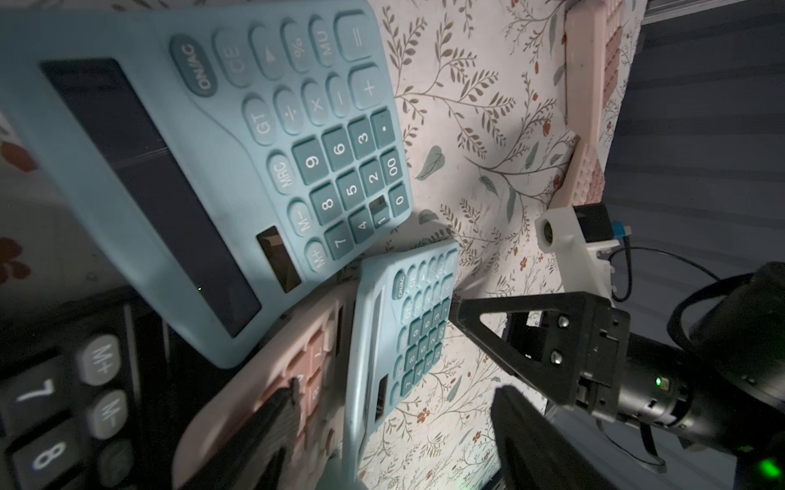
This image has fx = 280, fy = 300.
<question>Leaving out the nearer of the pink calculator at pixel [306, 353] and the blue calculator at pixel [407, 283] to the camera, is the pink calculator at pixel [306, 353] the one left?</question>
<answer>no</answer>
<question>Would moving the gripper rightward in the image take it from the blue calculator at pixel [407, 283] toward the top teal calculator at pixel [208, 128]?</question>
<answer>no</answer>
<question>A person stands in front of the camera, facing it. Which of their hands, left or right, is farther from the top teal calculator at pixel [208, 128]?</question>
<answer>left</answer>
